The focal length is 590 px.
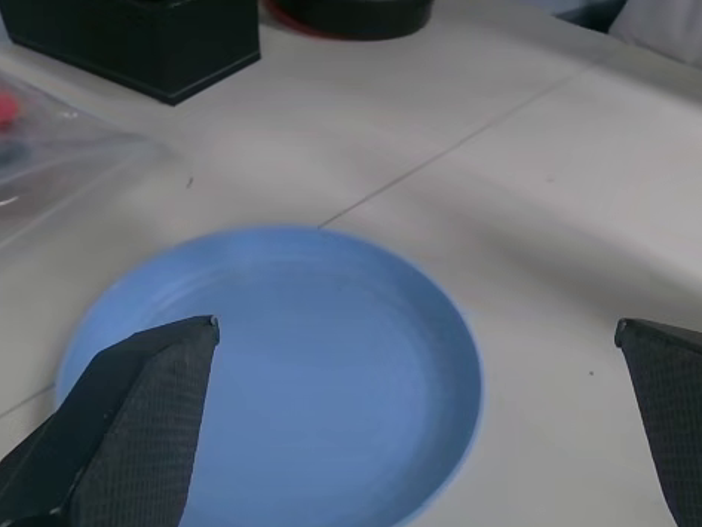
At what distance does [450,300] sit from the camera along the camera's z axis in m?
0.31

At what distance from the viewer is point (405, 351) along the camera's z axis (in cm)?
30.5

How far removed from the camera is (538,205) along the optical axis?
1.410 feet

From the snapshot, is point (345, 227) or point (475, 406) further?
point (345, 227)

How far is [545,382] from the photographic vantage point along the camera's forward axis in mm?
300

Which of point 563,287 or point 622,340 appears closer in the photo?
point 622,340

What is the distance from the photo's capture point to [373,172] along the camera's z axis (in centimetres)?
44.8

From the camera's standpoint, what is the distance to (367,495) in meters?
0.24

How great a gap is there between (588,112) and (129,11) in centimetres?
41.3

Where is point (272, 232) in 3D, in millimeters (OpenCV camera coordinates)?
(-47, -18, 355)

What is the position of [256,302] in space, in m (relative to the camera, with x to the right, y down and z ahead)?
(-0.052, 0.021, 0.326)

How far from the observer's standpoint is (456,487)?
0.823 feet

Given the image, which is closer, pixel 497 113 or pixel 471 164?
pixel 471 164

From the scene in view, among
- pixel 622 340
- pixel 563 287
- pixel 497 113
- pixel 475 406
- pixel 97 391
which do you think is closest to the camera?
pixel 97 391

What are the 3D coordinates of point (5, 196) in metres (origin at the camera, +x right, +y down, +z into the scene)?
(-0.212, -0.041, 0.365)

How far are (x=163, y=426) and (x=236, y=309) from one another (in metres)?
0.25

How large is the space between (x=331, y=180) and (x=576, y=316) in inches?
7.79

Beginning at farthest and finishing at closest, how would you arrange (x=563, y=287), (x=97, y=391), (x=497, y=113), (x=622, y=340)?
(x=497, y=113), (x=563, y=287), (x=622, y=340), (x=97, y=391)

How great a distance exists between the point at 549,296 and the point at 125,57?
1.303 ft

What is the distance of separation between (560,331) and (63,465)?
0.31 metres

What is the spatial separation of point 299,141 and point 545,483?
0.32m

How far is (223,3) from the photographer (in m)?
0.51

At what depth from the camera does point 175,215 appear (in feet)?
1.27
